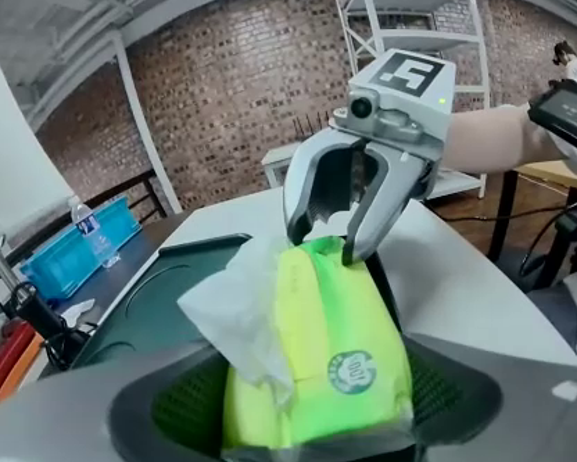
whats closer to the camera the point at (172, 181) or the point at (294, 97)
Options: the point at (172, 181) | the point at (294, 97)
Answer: the point at (294, 97)
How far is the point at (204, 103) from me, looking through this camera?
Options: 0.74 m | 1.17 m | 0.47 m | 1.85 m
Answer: 1.85 m
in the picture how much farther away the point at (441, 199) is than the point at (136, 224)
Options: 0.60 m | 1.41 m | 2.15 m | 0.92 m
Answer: 0.92 m
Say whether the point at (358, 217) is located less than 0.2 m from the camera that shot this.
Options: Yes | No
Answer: Yes
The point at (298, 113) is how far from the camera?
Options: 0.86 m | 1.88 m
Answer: 1.88 m
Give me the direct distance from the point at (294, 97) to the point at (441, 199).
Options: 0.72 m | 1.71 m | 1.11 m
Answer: 1.71 m
